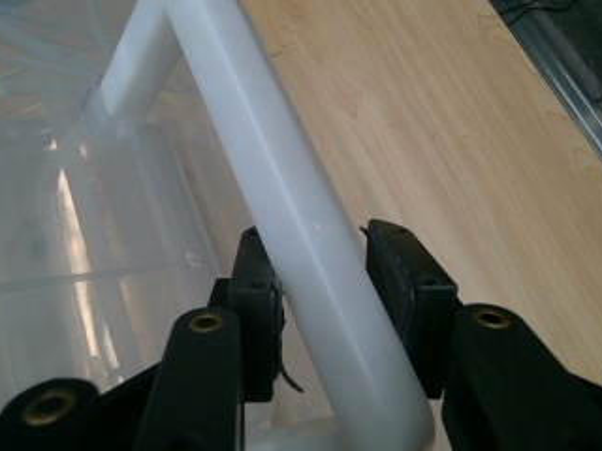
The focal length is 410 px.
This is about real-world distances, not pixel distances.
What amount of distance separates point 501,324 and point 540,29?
1.46 meters

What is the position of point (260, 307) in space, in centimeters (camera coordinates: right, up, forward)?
(-0.7, -1.5, 7.5)

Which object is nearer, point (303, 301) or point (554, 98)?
point (303, 301)

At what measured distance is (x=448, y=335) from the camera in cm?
7.8

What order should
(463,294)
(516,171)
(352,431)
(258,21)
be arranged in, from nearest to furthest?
(352,431)
(463,294)
(516,171)
(258,21)

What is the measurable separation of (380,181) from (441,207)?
0.183 ft

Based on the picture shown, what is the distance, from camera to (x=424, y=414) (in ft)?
0.25

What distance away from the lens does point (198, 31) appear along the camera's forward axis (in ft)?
0.34

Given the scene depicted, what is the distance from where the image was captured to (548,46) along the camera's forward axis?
119.8 centimetres

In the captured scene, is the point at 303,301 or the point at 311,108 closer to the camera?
the point at 303,301

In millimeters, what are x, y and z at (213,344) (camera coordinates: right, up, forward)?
(-14, -19, 63)

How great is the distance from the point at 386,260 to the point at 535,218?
321 mm

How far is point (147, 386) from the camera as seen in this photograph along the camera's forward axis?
0.07 meters

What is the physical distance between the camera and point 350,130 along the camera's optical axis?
374mm

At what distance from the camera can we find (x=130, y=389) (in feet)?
0.20

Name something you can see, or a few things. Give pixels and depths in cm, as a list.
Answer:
- handle bar (305, 254): 8.4 cm

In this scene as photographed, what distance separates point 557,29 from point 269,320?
1.49 meters

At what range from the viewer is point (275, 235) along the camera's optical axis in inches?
3.44
